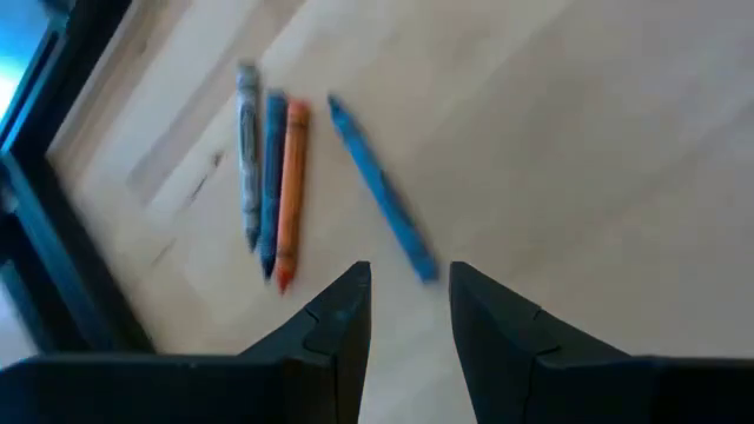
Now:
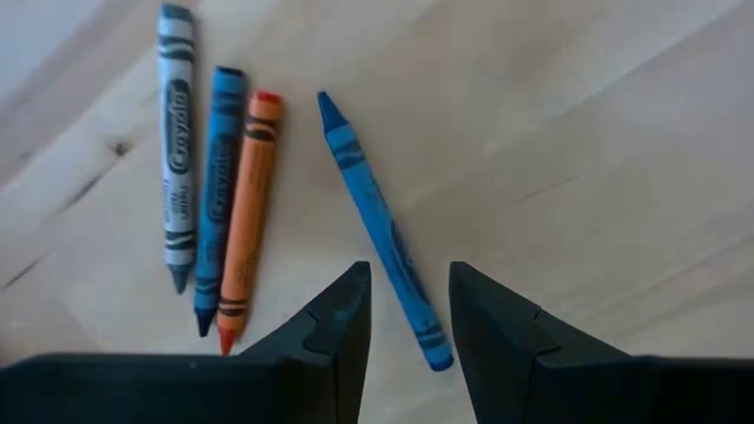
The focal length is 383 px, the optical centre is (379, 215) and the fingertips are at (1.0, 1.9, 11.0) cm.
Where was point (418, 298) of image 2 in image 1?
[409, 228]
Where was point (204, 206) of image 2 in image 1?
[264, 183]
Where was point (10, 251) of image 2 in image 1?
[155, 240]
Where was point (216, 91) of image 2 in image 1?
[268, 109]
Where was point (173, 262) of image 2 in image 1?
[247, 226]
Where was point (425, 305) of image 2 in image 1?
[414, 232]
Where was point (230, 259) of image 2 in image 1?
[281, 218]
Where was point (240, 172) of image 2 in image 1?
[285, 156]
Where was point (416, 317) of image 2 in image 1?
[408, 242]
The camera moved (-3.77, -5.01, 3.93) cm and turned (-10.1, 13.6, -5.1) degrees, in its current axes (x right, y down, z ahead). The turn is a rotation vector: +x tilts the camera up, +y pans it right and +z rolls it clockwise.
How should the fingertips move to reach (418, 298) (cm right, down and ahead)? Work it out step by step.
In image 1: (409, 228)
Lens distortion: small
Corrected for the turn = (409, 228) rotated by (10.1, -13.6, 5.1) degrees = (319, 158)
Shift in y = 158 − 298 = -140 px
Pixels from centre = 158 − 215 = -57 px
Depth = (focal length × move down − pixels from centre × move ahead) ÷ shift = (383 × (-5.01) − (-57) × 3.93) ÷ (-140) = (-1918.83 − (-224.01)) ÷ (-140) = -1694.82 ÷ (-140) = 12.1 cm
Right of the camera = (x − centre x) × depth ÷ focal length = (418 − 379) × 12.1 ÷ 383 = 1.2 cm
Down from the camera = (y − centre y) × depth ÷ focal length = (298 − 215) × 12.1 ÷ 383 = 2.6 cm
Offset = (right, down, depth) − fingertips = (1.2, 2.6, 12.1) − (1.0, 1.9, 11.0) = (0.2, 0.7, 1.1) cm
Between the fingers? maybe
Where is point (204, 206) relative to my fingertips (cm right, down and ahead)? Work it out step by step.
In image 1: (264, 183)
Lens distortion: small
Corrected for the turn = (264, 183) rotated by (10.1, -13.6, 5.1) degrees = (156, 89)
Shift in y = 89 − 206 = -117 px
Pixels from centre = 89 − 215 = -126 px
Depth = (focal length × move down − pixels from centre × move ahead) ÷ shift = (383 × (-5.01) − (-126) × 3.93) ÷ (-117) = (-1918.83 − (-495.18)) ÷ (-117) = -1423.65 ÷ (-117) = 12.2 cm
Right of the camera = (x − centre x) × depth ÷ focal length = (204 − 379) × 12.2 ÷ 383 = -5.6 cm
Down from the camera = (y − centre y) × depth ÷ focal length = (206 − 215) × 12.2 ÷ 383 = -0.3 cm
Offset = (right, down, depth) − fingertips = (-5.6, -0.3, 12.2) − (1.0, 1.9, 11.0) = (-6.6, -2.2, 1.2) cm
Between the fingers? no
